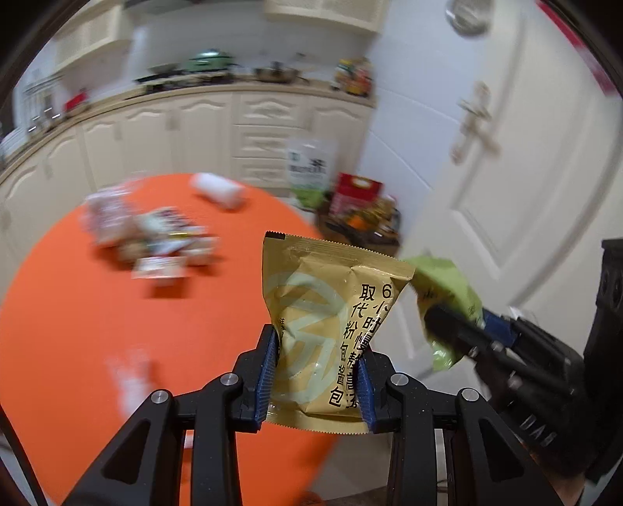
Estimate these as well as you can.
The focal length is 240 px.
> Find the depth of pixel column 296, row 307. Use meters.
Around 0.105 meters.
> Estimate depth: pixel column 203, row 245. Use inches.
Around 12.1 inches.
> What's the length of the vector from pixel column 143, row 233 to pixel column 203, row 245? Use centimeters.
Around 9.3 centimeters.
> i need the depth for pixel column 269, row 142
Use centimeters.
Around 144.3 centimeters.
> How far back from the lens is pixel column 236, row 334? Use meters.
Around 0.234 meters.
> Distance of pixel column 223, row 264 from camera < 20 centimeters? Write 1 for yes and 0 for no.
0
